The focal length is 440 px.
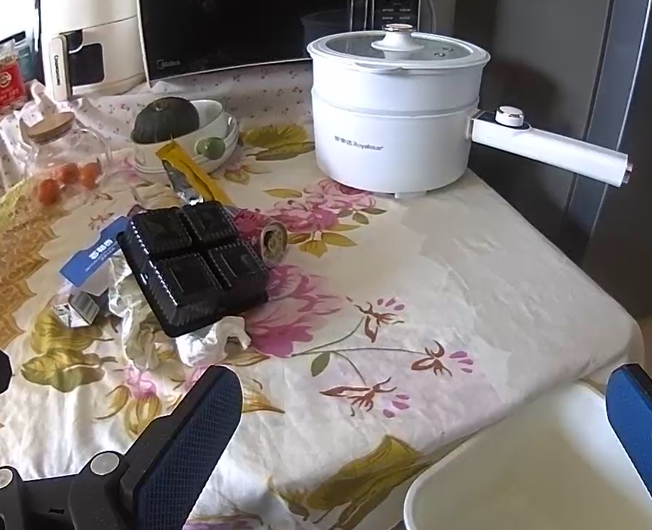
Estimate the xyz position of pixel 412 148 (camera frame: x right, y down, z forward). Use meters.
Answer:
(0.099, -0.137, 0.493)

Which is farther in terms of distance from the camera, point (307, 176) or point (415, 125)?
point (307, 176)

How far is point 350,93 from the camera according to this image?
469 mm

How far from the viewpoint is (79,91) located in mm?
677

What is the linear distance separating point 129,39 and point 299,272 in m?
0.578

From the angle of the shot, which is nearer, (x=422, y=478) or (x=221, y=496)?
(x=221, y=496)

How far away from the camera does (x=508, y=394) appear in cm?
30.9

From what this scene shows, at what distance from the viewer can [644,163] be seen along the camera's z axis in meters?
0.447

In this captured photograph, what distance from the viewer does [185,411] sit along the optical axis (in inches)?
3.75

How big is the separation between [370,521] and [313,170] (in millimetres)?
452

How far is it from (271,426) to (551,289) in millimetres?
293

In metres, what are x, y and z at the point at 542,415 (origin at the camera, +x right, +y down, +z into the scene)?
(0.202, 0.150, 0.370)

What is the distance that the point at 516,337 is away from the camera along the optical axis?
1.156 feet

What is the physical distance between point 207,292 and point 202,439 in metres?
0.255

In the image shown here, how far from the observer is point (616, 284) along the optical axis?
0.589 meters

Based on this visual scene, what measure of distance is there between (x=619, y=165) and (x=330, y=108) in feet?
1.138

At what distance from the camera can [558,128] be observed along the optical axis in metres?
0.553

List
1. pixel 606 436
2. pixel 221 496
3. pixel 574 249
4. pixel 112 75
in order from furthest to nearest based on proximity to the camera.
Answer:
1. pixel 112 75
2. pixel 574 249
3. pixel 606 436
4. pixel 221 496

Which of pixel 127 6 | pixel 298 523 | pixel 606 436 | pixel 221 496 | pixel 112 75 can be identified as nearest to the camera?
pixel 221 496

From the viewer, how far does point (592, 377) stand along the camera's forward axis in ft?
1.111

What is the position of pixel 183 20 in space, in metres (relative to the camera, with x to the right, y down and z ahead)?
(-0.238, -0.361, 0.574)

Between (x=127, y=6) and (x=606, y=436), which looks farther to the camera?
(x=127, y=6)

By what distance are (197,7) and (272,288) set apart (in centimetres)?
45.4
